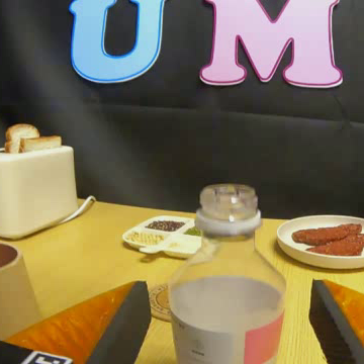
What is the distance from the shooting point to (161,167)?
0.831 meters

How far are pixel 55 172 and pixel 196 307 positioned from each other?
541 mm

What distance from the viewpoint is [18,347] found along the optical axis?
3.31 inches

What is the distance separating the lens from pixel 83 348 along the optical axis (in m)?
0.098

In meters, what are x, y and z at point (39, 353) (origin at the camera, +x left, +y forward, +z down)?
(0.046, 0.083, 0.061)

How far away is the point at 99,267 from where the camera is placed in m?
0.415

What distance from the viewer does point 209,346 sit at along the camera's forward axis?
0.477 ft

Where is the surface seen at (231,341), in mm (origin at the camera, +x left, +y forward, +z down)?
(-20, 142, 89)

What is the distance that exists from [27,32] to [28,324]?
1020 millimetres

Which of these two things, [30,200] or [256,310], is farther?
[30,200]

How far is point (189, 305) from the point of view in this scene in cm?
14.8

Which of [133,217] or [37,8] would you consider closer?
[133,217]

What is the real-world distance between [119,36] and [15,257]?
2.475 feet

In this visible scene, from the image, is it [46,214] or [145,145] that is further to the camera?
[145,145]

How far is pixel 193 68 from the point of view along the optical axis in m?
0.761

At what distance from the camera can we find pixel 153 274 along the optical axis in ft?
1.273

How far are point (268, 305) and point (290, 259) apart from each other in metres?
0.327
